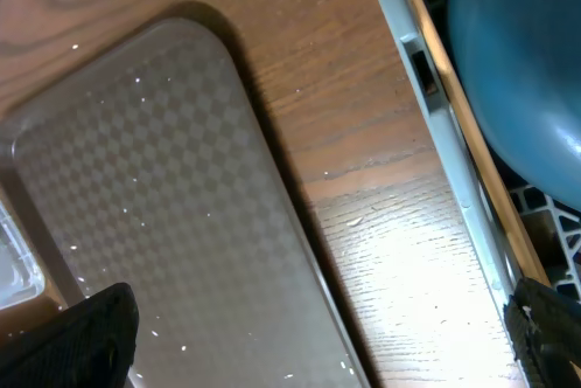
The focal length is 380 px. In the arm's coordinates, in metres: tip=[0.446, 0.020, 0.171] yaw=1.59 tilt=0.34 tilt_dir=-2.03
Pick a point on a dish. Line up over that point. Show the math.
Dish: pixel (576, 96)
Where the gripper would land: (397, 158)
Gap right in the image: about 0.072 m
Gap up in the image: about 0.051 m
Image right, in the arm's axes = (cos(yaw), sin(yaw)) = (cos(1.59), sin(1.59)) = (-0.019, 1.000)
Image up, in the arm's axes = (-sin(yaw), cos(yaw)) = (-1.000, -0.019)
Move = gap right * image right + gap up * image up = 0.072 * (-0.019, 1.000) + 0.051 * (-1.000, -0.019) = (-0.052, 0.071) m
Goal = tip + move = (0.446, 0.020) + (-0.052, 0.071) = (0.394, 0.091) m
Distance to move = sqrt((-0.052)^2 + 0.071^2) = 0.088 m
Already lined up (within 0.02 m)? 0.088 >= 0.02, so no
